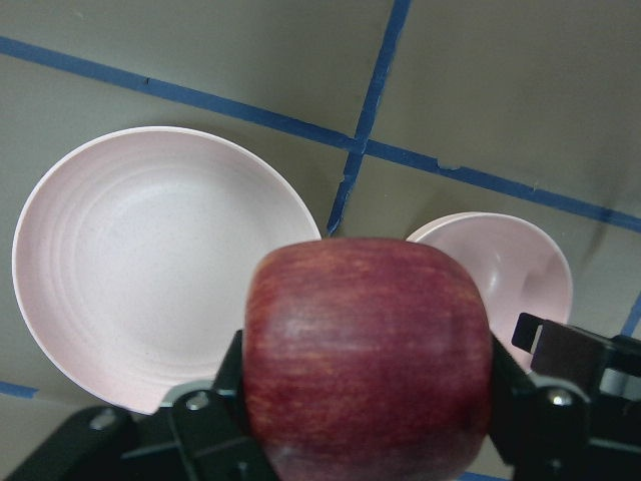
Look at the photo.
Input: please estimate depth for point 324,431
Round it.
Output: approximately 4in
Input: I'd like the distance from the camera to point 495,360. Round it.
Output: approximately 5in
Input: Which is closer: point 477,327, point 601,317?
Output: point 477,327
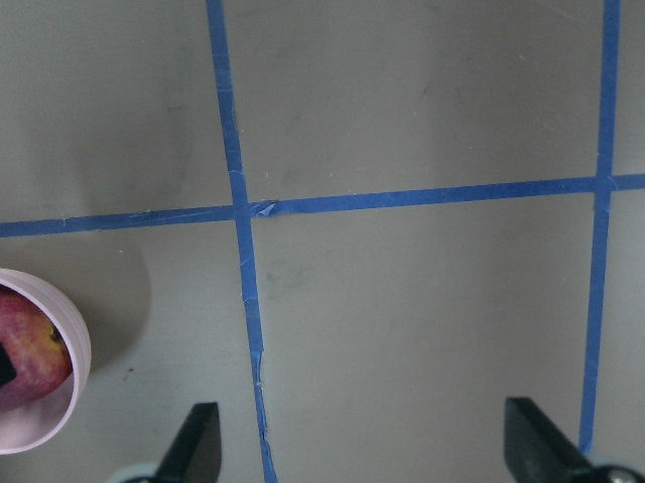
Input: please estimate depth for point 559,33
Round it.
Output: approximately 11in
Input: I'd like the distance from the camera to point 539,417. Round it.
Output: approximately 5in
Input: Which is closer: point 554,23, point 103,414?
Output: point 554,23
